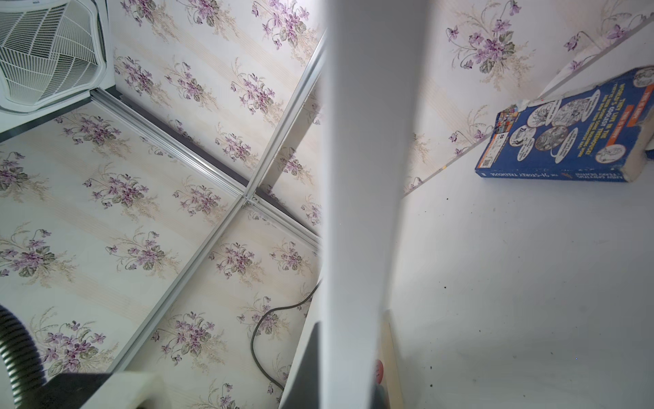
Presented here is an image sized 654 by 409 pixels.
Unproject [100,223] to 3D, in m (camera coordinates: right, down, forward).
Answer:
(-0.630, 0.051, 0.628)

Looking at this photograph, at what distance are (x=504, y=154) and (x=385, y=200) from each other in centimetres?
47.0

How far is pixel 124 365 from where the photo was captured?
0.528 meters

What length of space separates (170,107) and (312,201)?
0.594 metres

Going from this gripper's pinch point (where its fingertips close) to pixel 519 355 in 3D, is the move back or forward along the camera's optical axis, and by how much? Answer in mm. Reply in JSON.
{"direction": "forward", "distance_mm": 157}

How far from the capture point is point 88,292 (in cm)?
55.9

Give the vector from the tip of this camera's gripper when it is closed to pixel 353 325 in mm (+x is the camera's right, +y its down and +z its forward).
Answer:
(4, -27, -47)

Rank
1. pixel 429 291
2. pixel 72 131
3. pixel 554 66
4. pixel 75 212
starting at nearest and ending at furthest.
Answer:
pixel 429 291 < pixel 554 66 < pixel 75 212 < pixel 72 131

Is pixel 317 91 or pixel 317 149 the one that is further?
pixel 317 149

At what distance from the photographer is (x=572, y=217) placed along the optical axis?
0.283m

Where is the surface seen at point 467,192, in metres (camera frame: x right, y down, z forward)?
(0.279, -0.021, 0.460)

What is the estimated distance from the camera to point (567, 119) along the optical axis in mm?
326

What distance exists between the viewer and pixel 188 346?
617 millimetres

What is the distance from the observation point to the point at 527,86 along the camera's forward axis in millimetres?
469

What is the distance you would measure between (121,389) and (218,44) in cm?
74.3

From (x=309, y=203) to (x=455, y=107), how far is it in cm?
56.9

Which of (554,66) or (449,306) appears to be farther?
(554,66)

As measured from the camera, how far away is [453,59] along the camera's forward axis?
48.9cm

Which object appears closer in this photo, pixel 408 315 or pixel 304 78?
pixel 408 315

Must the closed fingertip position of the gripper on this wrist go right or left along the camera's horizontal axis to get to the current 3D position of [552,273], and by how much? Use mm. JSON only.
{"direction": "right", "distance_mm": 262}

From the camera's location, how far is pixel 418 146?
621 mm

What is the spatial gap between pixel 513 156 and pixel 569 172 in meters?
0.088

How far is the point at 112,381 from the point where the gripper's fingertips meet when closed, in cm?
9.5

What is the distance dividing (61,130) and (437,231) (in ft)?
3.488

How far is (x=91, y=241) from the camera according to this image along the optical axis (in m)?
0.603

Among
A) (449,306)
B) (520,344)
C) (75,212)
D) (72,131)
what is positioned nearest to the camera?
(520,344)

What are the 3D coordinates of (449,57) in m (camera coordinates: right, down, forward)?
(0.258, -0.291, 0.489)
